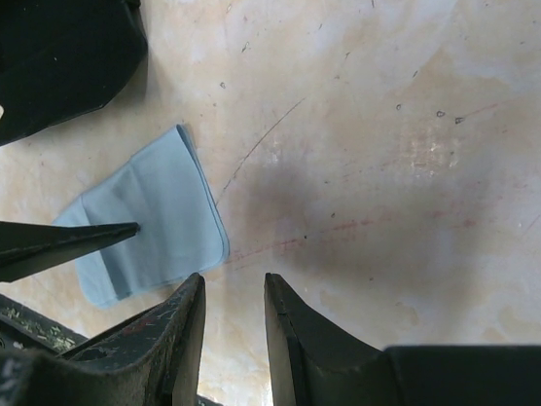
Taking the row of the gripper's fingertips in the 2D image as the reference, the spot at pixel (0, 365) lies below it.
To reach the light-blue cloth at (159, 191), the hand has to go left.
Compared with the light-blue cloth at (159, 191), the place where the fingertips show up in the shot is lower.
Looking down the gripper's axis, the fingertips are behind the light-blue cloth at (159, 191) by 0.059 m.
